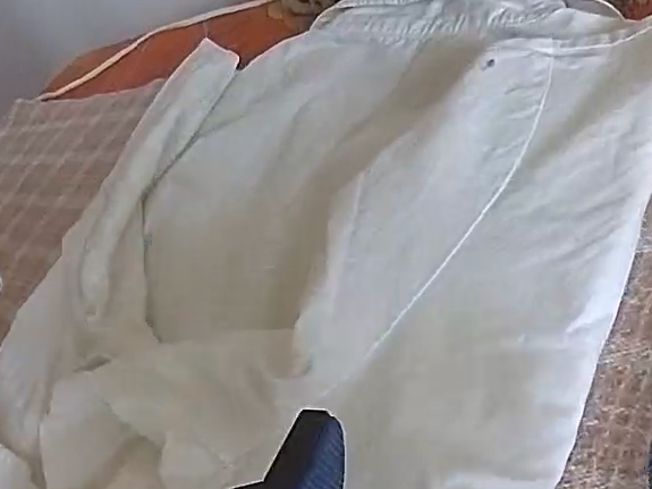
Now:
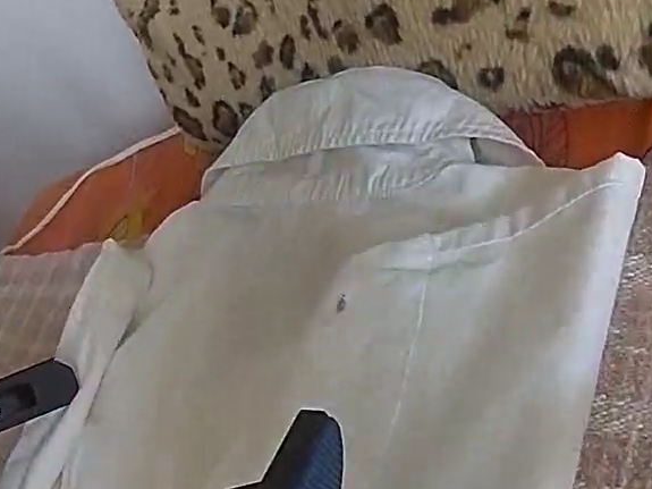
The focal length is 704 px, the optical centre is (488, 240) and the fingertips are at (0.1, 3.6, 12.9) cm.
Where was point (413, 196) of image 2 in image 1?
[527, 27]
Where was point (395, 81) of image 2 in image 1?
out of view
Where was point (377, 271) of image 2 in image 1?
[512, 52]
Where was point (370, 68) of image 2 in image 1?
out of view
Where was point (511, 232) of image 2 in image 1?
[613, 41]
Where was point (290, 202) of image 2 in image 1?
[410, 33]
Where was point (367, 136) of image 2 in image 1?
out of view
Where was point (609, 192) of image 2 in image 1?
out of view
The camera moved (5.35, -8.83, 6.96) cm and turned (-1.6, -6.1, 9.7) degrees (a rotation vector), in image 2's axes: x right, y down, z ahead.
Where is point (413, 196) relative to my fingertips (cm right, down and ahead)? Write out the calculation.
Same point in image 1: (527, 27)
Lens distortion: small
Without the rotation = (527, 27) rotated by (1.6, 6.1, -9.7) degrees = (564, -7)
Parallax in y = -7 − 196 = -203 px
Pixels from centre = -7 − 240 = -247 px
Depth = (focal length × move down − pixels from centre × move ahead) / parallax = (704 × (-8.83) − (-247) × 6.96) / (-203) = (-6216.32 − (-1719.12)) / (-203) = -4497.2 / (-203) = 22.2 cm
Right of the camera = (x − centre x) × depth / focal length = (413 − 488) × 22.2 / 704 = -2.4 cm
Down from the camera = (y − centre y) × depth / focal length = (196 − 240) × 22.2 / 704 = -1.4 cm
From the fingertips = (right, down, depth) − fingertips = (-2.4, -1.4, 22.2) − (0.1, 3.6, 12.9) = (-2.5, -5.0, 9.3) cm
Between the fingers? no
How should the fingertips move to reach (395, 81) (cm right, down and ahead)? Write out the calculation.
Same point in image 1: out of view, so can't triangulate
Depth by eye ≈ 23.4 cm
Right of the camera ≈ -3.2 cm
Down from the camera ≈ -5.4 cm
From the fingertips = (right, down, depth) − fingertips = (-3.2, -5.4, 23.4) − (0.1, 3.6, 12.9) = (-3.3, -9.0, 10.5) cm
Between the fingers? no
